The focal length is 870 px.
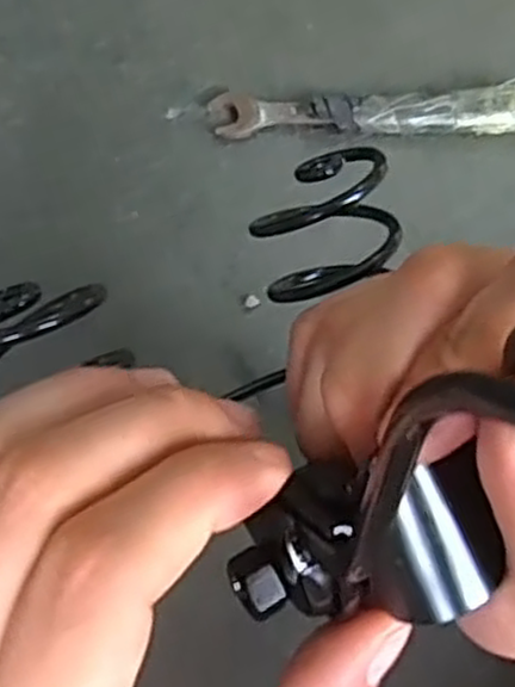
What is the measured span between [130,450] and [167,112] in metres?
0.280

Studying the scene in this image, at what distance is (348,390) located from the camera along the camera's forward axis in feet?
0.578

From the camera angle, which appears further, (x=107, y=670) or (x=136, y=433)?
(x=136, y=433)

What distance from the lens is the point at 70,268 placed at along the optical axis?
0.387m

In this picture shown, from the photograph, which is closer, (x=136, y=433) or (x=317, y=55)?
(x=136, y=433)

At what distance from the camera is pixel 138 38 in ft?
1.450

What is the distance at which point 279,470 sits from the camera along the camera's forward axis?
0.184 meters

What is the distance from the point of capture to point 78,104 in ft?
1.385

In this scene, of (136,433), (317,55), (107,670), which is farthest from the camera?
(317,55)

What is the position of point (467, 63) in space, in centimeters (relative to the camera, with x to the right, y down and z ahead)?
(11.2, -14.8, 44.2)

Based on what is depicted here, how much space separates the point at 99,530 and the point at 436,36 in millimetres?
371

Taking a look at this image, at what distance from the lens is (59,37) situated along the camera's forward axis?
438 millimetres

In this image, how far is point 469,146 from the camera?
424 mm

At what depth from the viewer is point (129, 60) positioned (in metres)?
0.436

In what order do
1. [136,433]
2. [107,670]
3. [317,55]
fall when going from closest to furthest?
1. [107,670]
2. [136,433]
3. [317,55]

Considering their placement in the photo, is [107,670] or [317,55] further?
[317,55]

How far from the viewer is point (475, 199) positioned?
418mm

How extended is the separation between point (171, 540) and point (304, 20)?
353 millimetres

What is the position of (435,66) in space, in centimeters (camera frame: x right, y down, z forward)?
(9.4, -14.6, 44.0)

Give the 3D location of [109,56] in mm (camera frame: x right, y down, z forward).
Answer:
(-77, -148, 437)

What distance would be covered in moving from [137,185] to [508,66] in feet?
0.673

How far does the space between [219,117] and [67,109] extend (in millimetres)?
76
